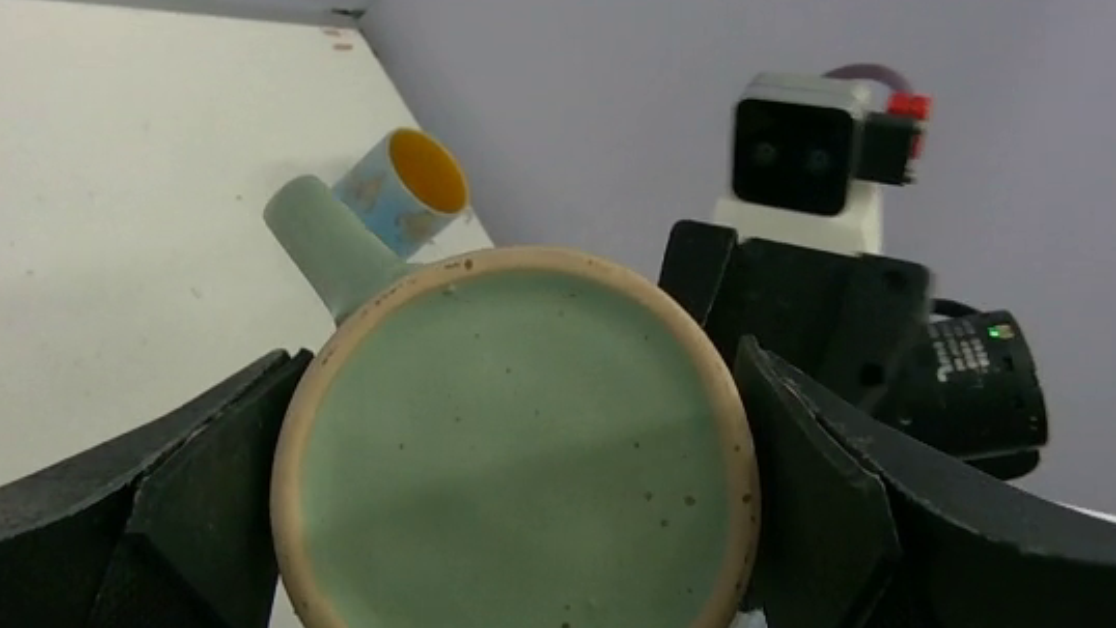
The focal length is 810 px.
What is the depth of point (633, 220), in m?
0.858
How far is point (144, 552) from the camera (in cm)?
9.0
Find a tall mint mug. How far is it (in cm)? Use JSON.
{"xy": [517, 483], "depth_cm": 12.2}
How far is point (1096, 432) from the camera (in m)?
0.699
